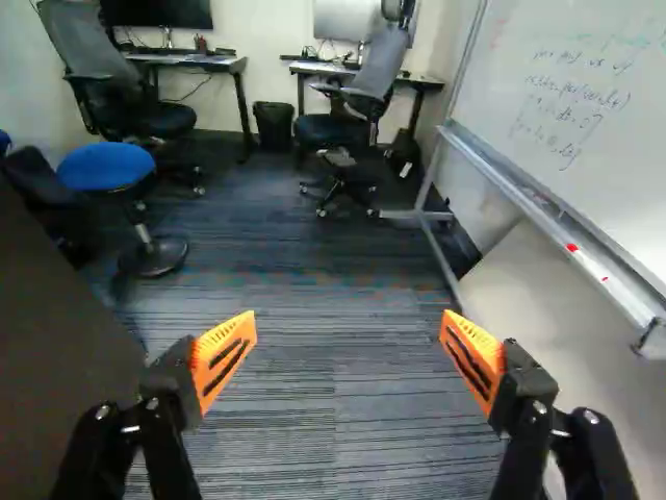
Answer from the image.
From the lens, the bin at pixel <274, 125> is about 8 ft away.
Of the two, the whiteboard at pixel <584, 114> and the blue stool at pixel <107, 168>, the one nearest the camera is the whiteboard.
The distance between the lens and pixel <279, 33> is 7 ft.
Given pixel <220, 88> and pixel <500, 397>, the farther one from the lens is pixel <220, 88>.
